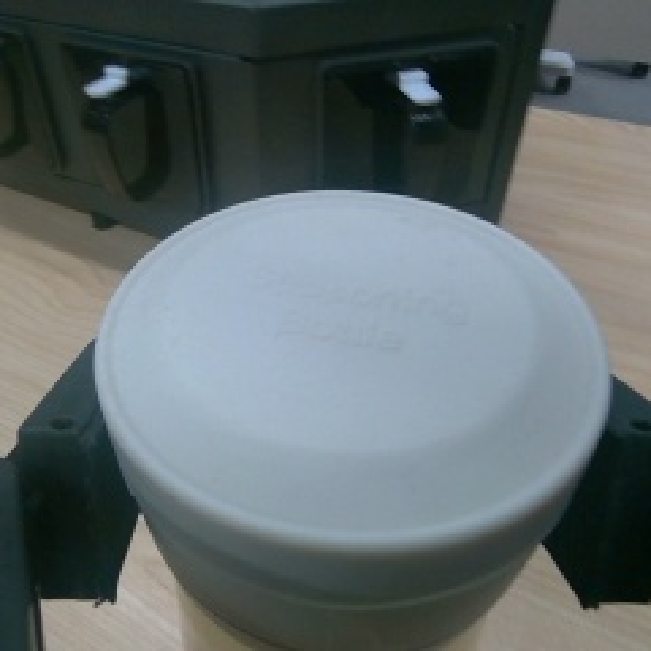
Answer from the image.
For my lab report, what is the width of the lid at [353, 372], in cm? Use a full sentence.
To fit around the lid at [353, 372], the fingers should spread 6.1 centimetres.

